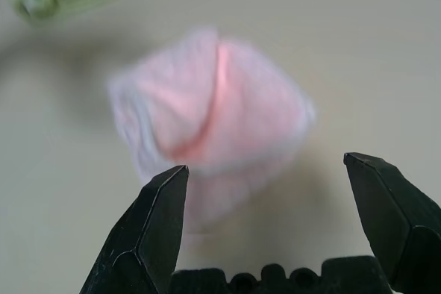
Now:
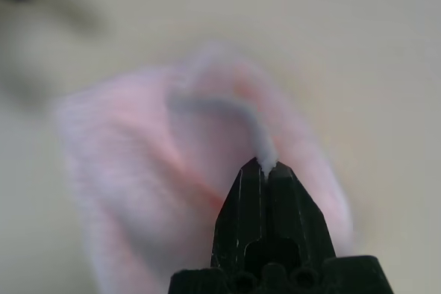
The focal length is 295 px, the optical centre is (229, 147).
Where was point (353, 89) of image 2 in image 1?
[311, 37]
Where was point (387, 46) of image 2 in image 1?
[333, 7]
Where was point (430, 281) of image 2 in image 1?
[398, 143]
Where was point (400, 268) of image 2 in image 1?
[372, 139]
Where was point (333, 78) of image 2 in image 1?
[295, 34]
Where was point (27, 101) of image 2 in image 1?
[74, 91]
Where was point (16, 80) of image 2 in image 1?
[65, 81]
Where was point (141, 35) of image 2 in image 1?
[149, 37]
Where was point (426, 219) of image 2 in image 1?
[386, 105]
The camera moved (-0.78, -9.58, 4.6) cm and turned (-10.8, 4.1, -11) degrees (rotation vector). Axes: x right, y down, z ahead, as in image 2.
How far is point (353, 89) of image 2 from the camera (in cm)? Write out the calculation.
In image 1: (311, 37)
Lens distortion: small
With the camera's turn undone = (311, 37) rotated by (10.8, -4.1, 11) degrees = (321, -11)
Disparity in y = -11 - 89 = -100 px
Pixels from centre = -11 - 147 = -158 px
Depth = (focal length * move down - pixels from centre * move ahead) / disparity = (295 * (-9.58) - (-158) * 4.6) / (-100) = (-2826.1 - (-726.8)) / (-100) = -2099.3 / (-100) = 21.0 cm
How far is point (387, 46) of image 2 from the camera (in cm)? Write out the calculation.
In image 1: (333, 7)
Lens distortion: small
With the camera's turn undone = (333, 7) rotated by (10.8, -4.1, 11) degrees = (352, -40)
Disparity in y = -40 - 46 = -86 px
Pixels from centre = -40 - 147 = -187 px
Depth = (focal length * move down - pixels from centre * move ahead) / disparity = (295 * (-9.58) - (-187) * 4.6) / (-86) = (-2826.1 - (-860.2)) / (-86) = -1965.9 / (-86) = 22.9 cm
